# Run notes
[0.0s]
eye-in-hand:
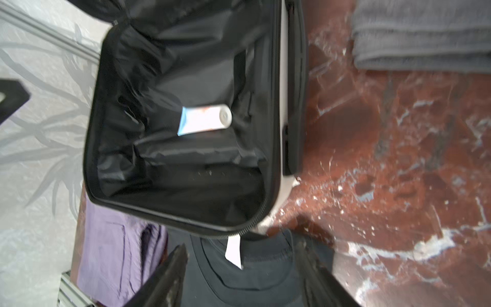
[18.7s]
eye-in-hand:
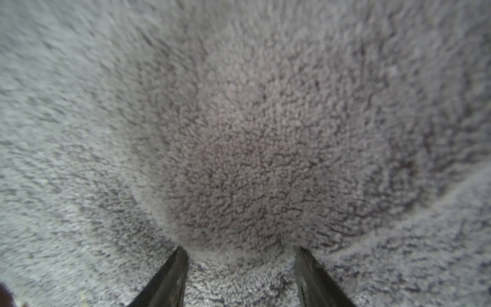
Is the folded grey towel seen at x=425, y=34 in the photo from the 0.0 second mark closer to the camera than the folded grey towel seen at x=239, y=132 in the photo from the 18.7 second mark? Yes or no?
no
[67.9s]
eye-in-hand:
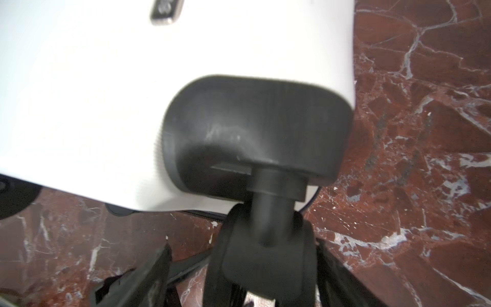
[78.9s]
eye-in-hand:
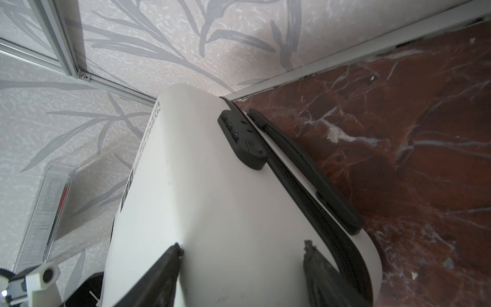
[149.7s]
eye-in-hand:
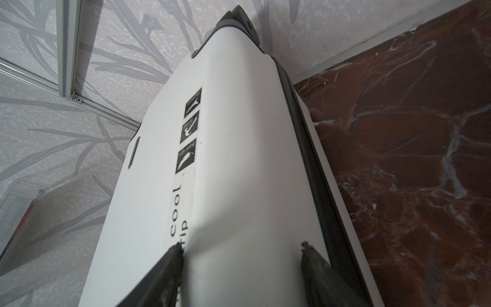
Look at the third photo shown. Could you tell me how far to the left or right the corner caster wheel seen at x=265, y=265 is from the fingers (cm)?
right 1.1 cm
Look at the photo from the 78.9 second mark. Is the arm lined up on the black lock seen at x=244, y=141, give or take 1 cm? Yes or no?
no
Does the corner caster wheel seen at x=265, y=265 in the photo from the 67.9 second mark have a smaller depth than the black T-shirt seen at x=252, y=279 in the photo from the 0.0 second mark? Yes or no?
yes
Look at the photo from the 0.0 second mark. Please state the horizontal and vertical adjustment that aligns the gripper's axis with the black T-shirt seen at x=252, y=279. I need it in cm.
right 1.9 cm and down 13.9 cm
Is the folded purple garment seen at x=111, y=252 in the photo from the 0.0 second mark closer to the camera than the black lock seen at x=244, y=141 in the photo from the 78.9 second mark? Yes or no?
no
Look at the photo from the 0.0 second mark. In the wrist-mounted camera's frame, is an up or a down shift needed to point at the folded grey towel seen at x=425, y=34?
up
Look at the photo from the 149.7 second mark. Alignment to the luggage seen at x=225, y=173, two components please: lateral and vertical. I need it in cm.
left 0.7 cm and up 3.2 cm
